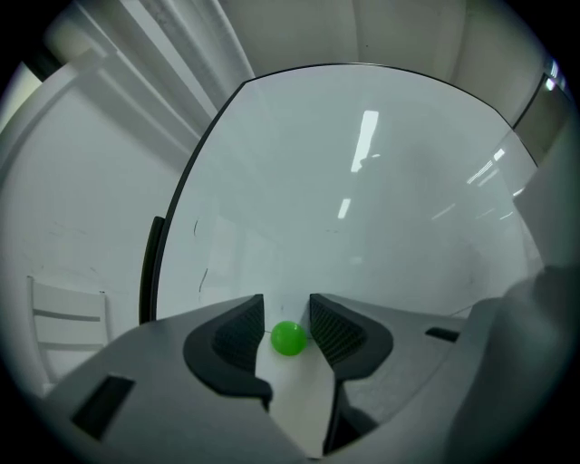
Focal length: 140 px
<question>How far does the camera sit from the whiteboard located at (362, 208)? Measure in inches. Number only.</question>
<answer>4.9</answer>
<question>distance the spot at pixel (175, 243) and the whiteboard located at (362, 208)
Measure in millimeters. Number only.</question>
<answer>252</answer>
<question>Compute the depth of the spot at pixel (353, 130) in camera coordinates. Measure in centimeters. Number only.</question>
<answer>15.8</answer>
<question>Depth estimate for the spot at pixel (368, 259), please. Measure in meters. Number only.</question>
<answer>0.109</answer>
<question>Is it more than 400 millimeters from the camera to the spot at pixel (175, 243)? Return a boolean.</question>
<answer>False</answer>
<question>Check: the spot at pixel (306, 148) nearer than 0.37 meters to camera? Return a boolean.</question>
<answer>True</answer>
